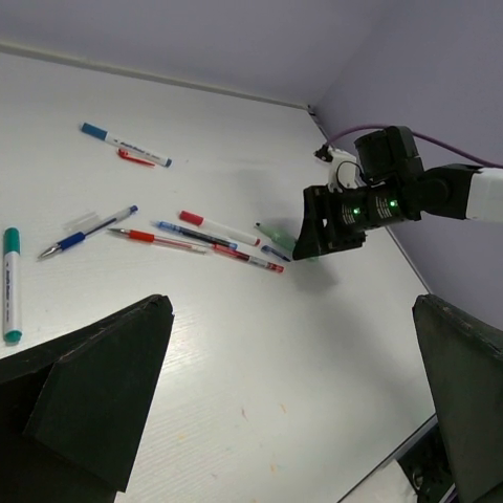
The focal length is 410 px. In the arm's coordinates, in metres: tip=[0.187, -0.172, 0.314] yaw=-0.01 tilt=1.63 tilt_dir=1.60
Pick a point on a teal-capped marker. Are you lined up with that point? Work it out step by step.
Teal-capped marker: at (9, 283)
Going straight down, the gripper lands at: (94, 489)
Gap right in the image ≈ -0.132 m
Gap up in the image ≈ 0.155 m
Image right, in the arm's axes = (cos(yaw), sin(yaw)) = (cos(-0.01), sin(-0.01)) = (1.000, -0.010)
Image up, in the arm's axes = (-sin(yaw), cos(yaw)) = (0.010, 1.000)
Move = gap right × image right + gap up × image up = -0.132 × (1.000, -0.010) + 0.155 × (0.010, 1.000) = (-0.130, 0.156) m
New position = tip + move = (0.187, -0.172) + (-0.130, 0.156) = (0.057, -0.016) m
Length of the move = √((-0.130)² + 0.156²) = 0.203 m
Lined up (within 0.02 m)? 0.203 ≥ 0.02, so no
